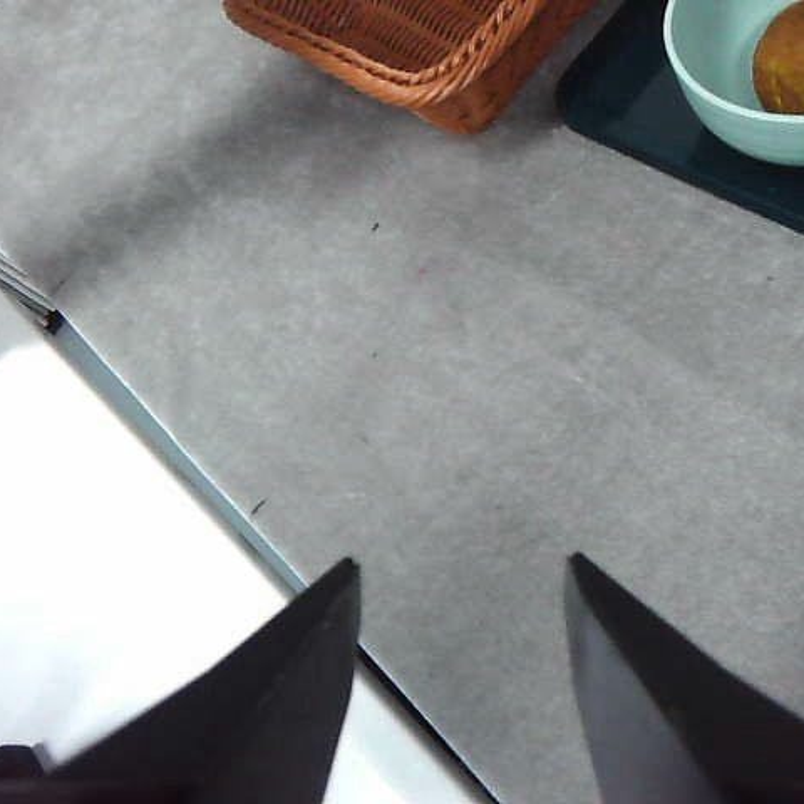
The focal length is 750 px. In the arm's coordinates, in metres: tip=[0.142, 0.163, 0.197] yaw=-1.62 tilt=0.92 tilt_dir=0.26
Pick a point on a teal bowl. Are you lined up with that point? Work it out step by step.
Teal bowl: at (711, 37)
Spot straight below the gripper: (641, 702)
Offset right in the image ≈ 0.065 m
Offset up in the image ≈ 0.264 m
Image right, in the arm's axes = (cos(yaw), sin(yaw)) = (cos(-1.62), sin(-1.62)) = (-0.049, -0.999)
Image up, in the arm's axes = (-sin(yaw), cos(yaw)) = (0.999, -0.049)
Move = offset right × image right + offset up × image up = 0.065 × (-0.049, -0.999) + 0.264 × (0.999, -0.049) = (0.261, -0.078) m
New position = tip + move = (0.142, 0.163) + (0.261, -0.078) = (0.403, 0.085) m
Length of the move = √(0.261² + (-0.078)²) = 0.272 m
Lined up (within 0.02 m)? 0.272 ≥ 0.02, so no
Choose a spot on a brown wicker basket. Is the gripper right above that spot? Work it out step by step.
Brown wicker basket: at (469, 67)
Spot straight below the gripper: (641, 702)
Offset right in the image ≈ -0.037 m
Offset up in the image ≈ 0.260 m
Image right, in the arm's axes = (cos(yaw), sin(yaw)) = (cos(-1.62), sin(-1.62)) = (-0.049, -0.999)
Image up, in the arm's axes = (-sin(yaw), cos(yaw)) = (0.999, -0.049)
Move = offset right × image right + offset up × image up = -0.037 × (-0.049, -0.999) + 0.260 × (0.999, -0.049) = (0.262, 0.024) m
New position = tip + move = (0.142, 0.163) + (0.262, 0.024) = (0.404, 0.187) m
Length of the move = √(0.262² + 0.024²) = 0.263 m
Lined up (within 0.02 m)? 0.263 ≥ 0.02, so no
